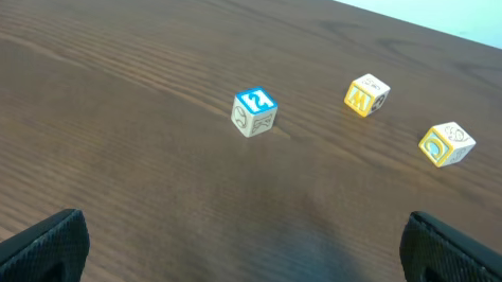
the block at pixel (254, 107) offset from fingertips along pointing direction ... 0.201 metres
L/R offset from the fingertips to the block at pixel (254, 107) ... right 0.011 metres
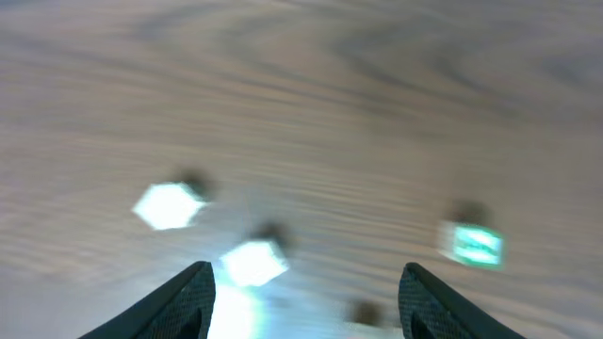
the white block at pixel (168, 205) offset from fingertips along pointing direction ... 0.157 metres
L/R offset from the fingertips to the white block at pixel (168, 205) ... left 0.120 metres
